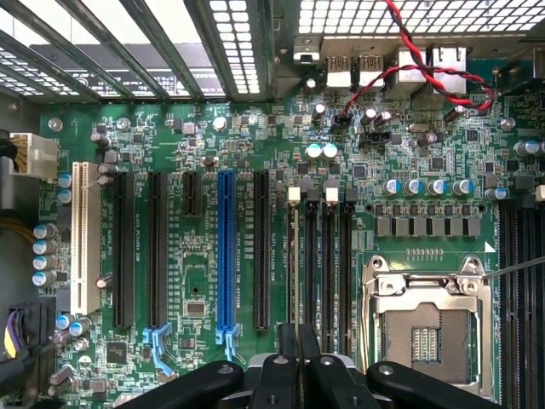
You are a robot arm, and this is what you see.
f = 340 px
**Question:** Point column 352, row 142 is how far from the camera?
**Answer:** 20.1 centimeters

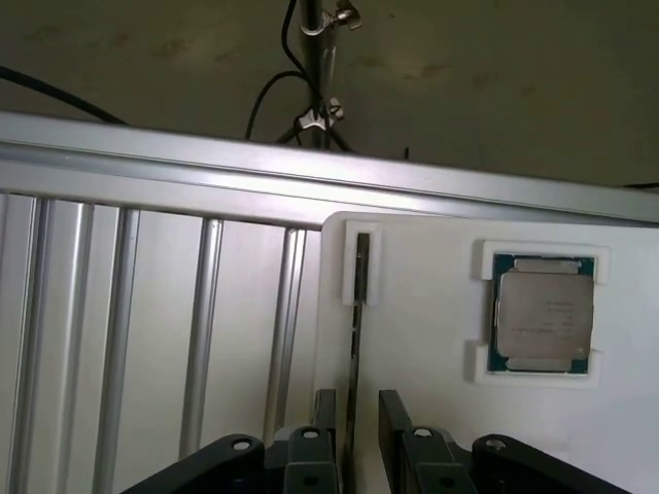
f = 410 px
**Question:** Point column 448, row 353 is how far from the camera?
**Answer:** 18.7 centimeters

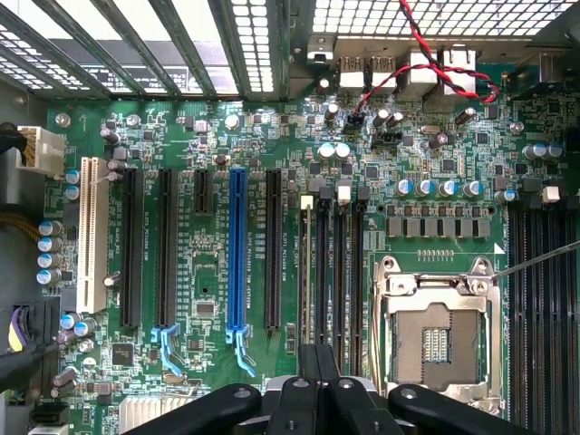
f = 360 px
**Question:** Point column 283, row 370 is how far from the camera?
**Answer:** 20.9 centimeters

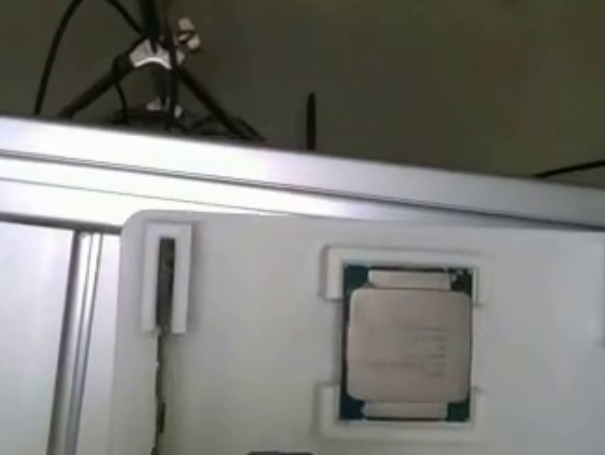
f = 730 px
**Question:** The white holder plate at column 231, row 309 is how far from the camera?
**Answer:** 25.3 centimeters

